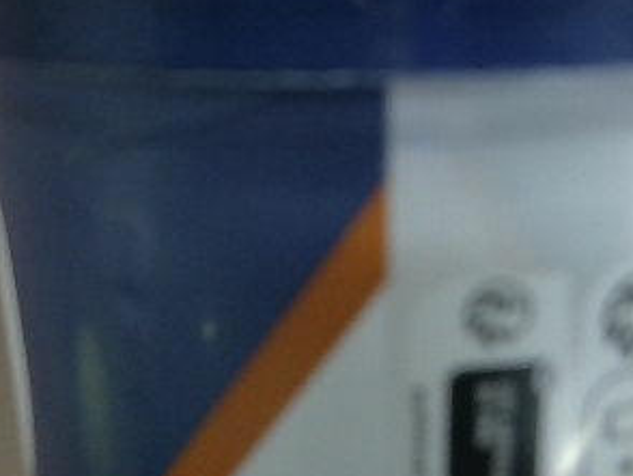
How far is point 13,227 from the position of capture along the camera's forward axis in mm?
132

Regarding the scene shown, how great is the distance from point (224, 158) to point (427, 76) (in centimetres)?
2.0

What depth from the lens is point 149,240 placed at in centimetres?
9.7

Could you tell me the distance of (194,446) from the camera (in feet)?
0.316

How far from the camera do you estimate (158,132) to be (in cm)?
9.6

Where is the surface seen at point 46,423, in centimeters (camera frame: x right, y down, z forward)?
(-3.2, 2.2, 11.6)

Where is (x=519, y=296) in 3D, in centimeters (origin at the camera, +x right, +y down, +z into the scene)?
(2.0, 0.6, 9.7)

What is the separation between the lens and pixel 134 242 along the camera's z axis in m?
0.098

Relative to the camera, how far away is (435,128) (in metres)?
0.094

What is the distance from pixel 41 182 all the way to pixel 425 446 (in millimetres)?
49

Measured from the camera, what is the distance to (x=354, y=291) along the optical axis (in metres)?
0.092

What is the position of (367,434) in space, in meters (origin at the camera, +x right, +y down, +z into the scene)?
(0.005, 0.018, 0.093)

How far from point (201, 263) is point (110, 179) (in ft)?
0.044

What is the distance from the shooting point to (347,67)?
0.093 metres

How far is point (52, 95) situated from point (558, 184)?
0.053 metres

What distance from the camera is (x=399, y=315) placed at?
0.092 m
